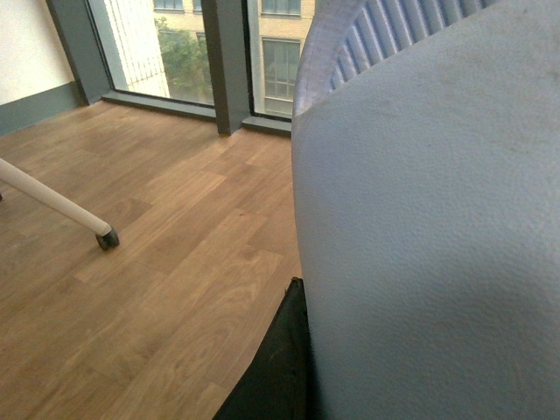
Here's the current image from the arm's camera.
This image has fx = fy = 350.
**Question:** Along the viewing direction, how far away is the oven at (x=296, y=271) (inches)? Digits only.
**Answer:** No oven in view

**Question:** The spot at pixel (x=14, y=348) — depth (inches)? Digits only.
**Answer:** 25.9

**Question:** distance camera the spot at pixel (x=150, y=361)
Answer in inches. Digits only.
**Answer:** 24.5

